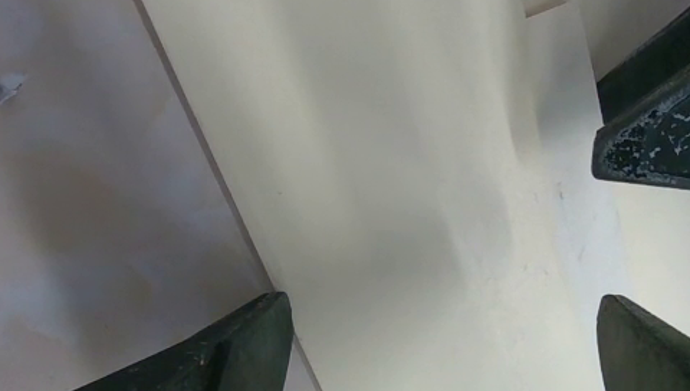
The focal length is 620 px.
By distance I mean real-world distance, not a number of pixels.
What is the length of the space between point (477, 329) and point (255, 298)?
0.071 meters

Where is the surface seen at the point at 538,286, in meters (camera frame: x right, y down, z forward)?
(0.062, 0.029, 0.191)

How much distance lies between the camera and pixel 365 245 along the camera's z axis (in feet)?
0.535

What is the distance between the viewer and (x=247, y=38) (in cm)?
14.1

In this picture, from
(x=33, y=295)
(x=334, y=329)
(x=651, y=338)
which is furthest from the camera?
(x=334, y=329)

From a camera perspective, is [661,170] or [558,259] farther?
[558,259]

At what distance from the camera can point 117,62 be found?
132 mm

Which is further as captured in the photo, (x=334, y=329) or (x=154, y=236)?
(x=334, y=329)

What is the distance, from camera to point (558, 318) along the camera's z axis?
0.198m

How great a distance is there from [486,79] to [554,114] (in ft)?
0.090

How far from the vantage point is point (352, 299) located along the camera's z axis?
164mm

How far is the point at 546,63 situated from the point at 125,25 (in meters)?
0.110

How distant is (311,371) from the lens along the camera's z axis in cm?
16.4

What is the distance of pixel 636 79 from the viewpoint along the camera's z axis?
17.6cm

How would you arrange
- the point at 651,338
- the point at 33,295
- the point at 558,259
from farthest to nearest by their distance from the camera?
the point at 558,259 > the point at 33,295 > the point at 651,338

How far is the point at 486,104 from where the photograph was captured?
6.68 inches

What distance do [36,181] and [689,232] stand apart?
0.210 m

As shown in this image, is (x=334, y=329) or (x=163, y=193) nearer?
(x=163, y=193)

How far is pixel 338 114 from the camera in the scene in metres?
0.153

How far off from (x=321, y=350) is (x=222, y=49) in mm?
78

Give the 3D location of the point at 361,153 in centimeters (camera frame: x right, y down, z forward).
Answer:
(0.5, -1.0, 15.7)

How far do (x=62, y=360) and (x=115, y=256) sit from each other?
2.4 cm

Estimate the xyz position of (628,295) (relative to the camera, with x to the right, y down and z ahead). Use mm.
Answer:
(103, 36, 211)
